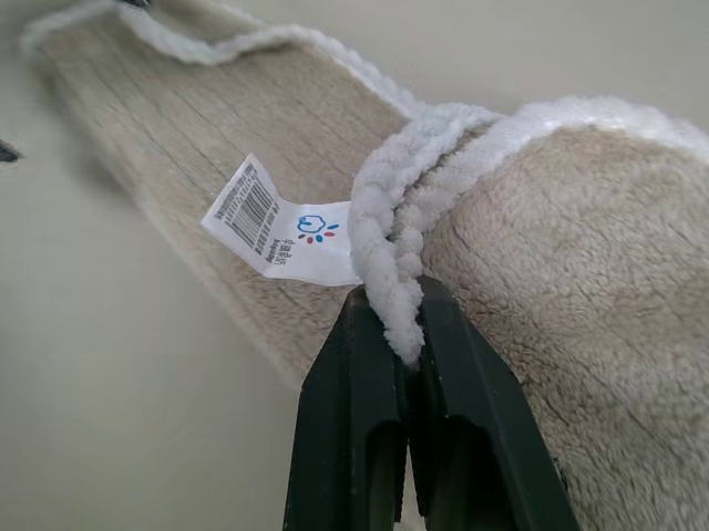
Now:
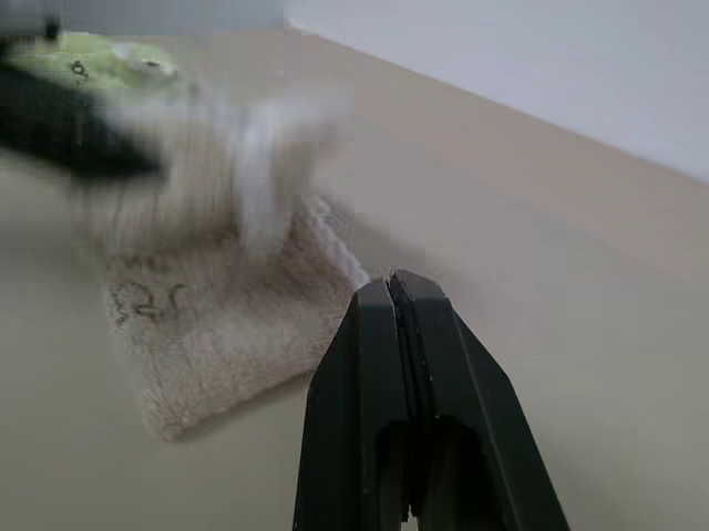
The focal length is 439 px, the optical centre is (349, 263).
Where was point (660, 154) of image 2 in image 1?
out of view
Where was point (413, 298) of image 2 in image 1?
on the gripper
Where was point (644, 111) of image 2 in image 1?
out of view
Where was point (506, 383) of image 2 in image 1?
on the gripper
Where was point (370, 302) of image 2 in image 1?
on the gripper
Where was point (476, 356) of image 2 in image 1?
on the gripper
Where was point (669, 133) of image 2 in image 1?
out of view
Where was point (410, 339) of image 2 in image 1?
on the gripper
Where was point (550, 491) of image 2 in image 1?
on the gripper
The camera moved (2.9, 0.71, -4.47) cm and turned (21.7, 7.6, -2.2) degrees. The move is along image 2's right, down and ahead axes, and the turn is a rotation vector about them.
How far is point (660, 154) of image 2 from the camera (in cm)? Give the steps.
In image 1: out of view, so can't triangulate
Depth by eye ≈ 42.7 cm
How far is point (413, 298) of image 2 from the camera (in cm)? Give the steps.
In image 1: it moves with the camera, so can't triangulate
Depth by eye ≈ 7.6 cm
